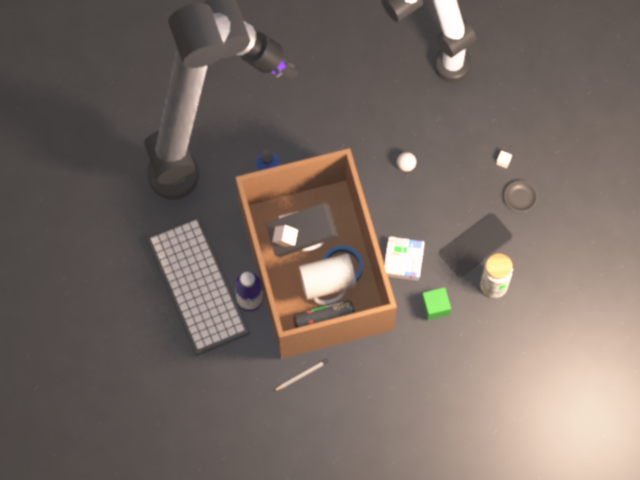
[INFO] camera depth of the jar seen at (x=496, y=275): 14.1 ft
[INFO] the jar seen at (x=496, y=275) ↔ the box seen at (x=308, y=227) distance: 1.4 ft
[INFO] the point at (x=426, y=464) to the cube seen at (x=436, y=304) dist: 1.2 ft
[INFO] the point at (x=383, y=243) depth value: 14.7 ft
